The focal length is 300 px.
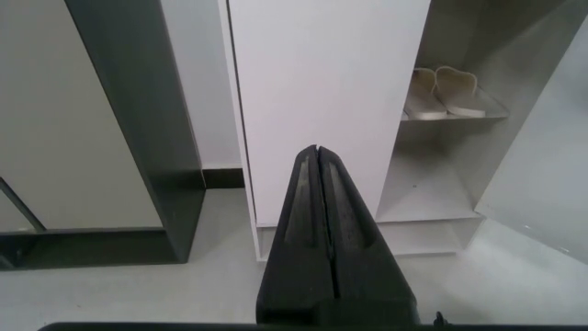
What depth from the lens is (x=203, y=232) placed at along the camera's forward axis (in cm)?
80.8

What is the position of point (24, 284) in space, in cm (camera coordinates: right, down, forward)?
(-61.2, 26.1, 70.4)

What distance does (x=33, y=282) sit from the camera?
70.6cm

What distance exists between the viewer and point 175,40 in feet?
2.170

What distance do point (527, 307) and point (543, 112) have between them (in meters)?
0.449

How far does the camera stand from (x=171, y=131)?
2.158ft

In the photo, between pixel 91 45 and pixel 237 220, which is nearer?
pixel 91 45

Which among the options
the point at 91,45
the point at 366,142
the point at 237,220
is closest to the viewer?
the point at 91,45

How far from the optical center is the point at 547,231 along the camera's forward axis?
1.897 ft

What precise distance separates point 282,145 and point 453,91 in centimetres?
36.7

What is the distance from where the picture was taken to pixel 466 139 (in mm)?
706

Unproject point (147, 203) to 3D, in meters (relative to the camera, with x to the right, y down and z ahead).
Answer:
(-0.277, 0.064, 0.587)

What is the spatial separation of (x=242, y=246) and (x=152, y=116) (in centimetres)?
38.4

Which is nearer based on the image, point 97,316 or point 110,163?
point 110,163

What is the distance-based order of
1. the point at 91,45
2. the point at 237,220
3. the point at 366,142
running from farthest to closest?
the point at 237,220 > the point at 366,142 > the point at 91,45

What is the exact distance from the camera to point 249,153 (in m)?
0.514

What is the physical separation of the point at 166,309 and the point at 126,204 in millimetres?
251

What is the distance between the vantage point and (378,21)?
1.270 feet

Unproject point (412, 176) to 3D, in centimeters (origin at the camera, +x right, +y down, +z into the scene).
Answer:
(29.6, 1.6, 74.9)

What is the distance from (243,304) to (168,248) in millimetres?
228

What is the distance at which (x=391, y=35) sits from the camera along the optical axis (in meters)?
0.398

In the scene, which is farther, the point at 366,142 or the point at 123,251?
the point at 123,251

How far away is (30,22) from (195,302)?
0.566 m
